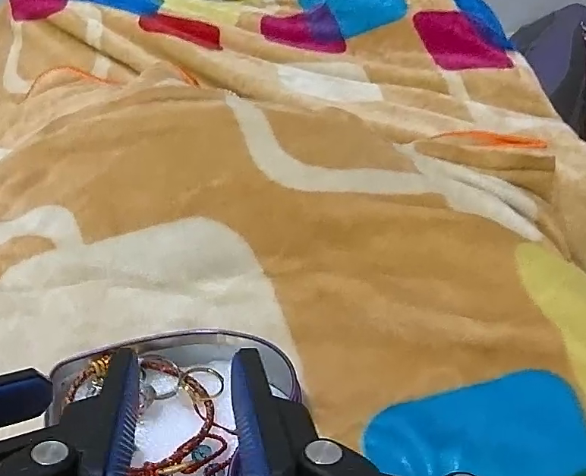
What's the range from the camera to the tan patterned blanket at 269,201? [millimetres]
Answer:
262
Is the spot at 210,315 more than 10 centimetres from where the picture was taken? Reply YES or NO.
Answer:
YES
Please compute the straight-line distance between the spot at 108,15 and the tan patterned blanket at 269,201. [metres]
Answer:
0.424
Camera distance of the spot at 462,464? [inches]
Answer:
6.4
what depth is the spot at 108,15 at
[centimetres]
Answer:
51.8
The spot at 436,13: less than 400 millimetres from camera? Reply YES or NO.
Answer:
NO
